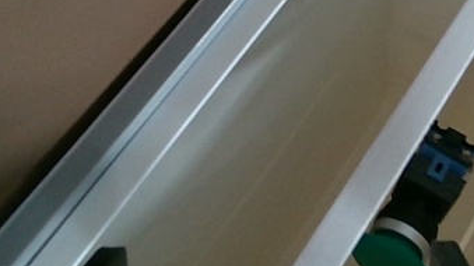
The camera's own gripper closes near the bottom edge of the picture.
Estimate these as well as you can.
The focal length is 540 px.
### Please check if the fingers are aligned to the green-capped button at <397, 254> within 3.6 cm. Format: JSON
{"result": false}

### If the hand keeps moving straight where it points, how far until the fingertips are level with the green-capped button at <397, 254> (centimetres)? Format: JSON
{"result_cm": 6}

